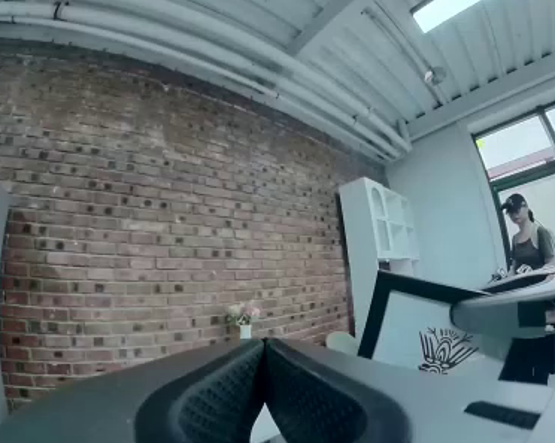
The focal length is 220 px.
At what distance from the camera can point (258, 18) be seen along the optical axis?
1.408 m

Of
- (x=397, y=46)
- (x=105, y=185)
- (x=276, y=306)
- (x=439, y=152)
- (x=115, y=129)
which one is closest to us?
(x=105, y=185)

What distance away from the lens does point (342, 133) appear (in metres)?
2.380

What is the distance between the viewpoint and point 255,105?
1.762 meters

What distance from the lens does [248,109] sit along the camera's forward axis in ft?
5.558

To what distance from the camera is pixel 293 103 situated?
181.5cm

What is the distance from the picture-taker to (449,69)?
1.873m

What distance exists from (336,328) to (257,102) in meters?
1.983

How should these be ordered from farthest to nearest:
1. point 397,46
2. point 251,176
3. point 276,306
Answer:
point 397,46
point 251,176
point 276,306

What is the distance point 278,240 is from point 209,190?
568mm

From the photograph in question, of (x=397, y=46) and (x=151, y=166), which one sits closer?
(x=151, y=166)

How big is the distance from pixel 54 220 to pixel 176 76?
122.3 cm

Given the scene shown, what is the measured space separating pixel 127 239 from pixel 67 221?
0.299 m

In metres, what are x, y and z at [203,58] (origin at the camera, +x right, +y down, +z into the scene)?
(-0.492, -1.123, 1.314)

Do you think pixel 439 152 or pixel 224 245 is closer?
pixel 224 245

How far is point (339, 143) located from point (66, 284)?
8.481 ft

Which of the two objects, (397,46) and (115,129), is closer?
(115,129)

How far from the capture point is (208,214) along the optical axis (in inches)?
49.71

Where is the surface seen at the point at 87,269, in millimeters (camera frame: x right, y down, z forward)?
(-855, 212, 812)

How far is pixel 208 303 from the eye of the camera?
1127 mm

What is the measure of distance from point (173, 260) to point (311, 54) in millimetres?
1832

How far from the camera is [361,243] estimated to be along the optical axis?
1805mm

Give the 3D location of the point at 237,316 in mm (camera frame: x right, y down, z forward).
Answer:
(-201, 493, 1091)
